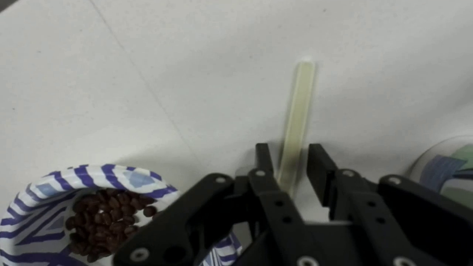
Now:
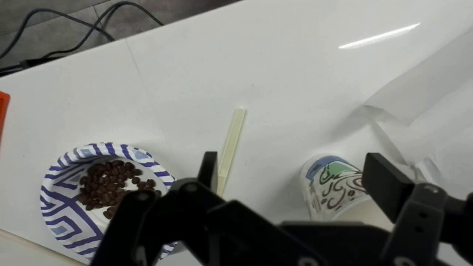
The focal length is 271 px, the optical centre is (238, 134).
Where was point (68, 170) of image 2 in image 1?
[35, 218]
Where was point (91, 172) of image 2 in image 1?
[78, 210]
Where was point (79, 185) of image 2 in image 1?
[67, 231]
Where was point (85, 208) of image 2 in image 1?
[86, 259]
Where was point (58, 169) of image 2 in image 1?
[12, 222]
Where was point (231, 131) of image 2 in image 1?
[294, 107]
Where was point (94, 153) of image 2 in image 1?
[60, 188]
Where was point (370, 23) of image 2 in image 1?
out of view
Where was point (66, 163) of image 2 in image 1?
[21, 211]
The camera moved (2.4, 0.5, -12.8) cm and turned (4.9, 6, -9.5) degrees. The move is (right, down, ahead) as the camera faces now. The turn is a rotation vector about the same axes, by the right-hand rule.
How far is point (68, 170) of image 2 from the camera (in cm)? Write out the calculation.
Same point in image 1: (35, 218)
Lens distortion: small
Without the rotation = (35, 218) rotated by (-4.9, -6, 9.5) degrees = (-35, 211)
Disparity in x = -35 - 68 = -103 px
Pixels from centre = -35 - 238 = -273 px
Depth = (focal length * move right - pixels from centre * move ahead) / disparity = (271 * 2.4 - (-273) * (-12.8)) / (-103) = (650.4 - 3494.4) / (-103) = -2844 / (-103) = 27.6 cm
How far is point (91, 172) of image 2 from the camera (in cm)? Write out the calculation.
Same point in image 1: (78, 210)
Lens distortion: small
Without the rotation = (78, 210) rotated by (-4.9, -6, 9.5) degrees = (19, 209)
Disparity in x = 19 - 91 = -72 px
Pixels from centre = 19 - 238 = -219 px
Depth = (focal length * move right - pixels from centre * move ahead) / disparity = (271 * 2.4 - (-219) * (-12.8)) / (-72) = (650.4 - 2803.2) / (-72) = -2152.8 / (-72) = 29.9 cm
